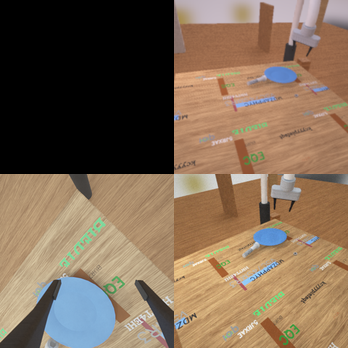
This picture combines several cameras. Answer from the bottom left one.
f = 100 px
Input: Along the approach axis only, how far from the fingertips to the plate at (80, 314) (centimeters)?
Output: approximately 6.9 centimeters
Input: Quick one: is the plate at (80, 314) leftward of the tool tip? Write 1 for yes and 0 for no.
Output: 1
